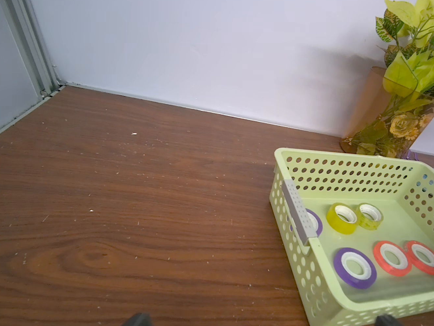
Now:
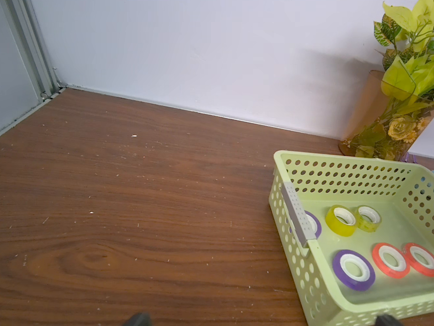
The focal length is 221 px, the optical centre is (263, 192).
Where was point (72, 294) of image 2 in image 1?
[72, 293]
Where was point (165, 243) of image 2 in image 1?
[165, 241]
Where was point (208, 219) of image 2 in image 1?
[209, 217]
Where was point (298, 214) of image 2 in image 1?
[299, 212]
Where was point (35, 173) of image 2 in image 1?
[35, 171]
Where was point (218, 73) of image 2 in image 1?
[219, 71]
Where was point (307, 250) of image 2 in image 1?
[308, 248]
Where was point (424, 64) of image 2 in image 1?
[427, 60]
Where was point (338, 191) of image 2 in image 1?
[339, 188]
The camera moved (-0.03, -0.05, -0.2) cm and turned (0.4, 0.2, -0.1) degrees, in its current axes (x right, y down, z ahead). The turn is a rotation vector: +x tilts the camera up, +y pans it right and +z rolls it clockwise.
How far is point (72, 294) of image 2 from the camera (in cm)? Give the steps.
In image 1: (72, 293)
Lens distortion: small, but non-square pixels can throw off triangulation
Depth ~ 20.2 cm
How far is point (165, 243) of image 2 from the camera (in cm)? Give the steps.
In image 1: (165, 241)
Lens distortion: small
With the camera's turn undone = (165, 241) rotated by (-0.4, -0.2, 0.1) degrees = (164, 243)
Shift in x = 164 - 165 = -1 px, too small to triangulate
Depth ~ 26.1 cm
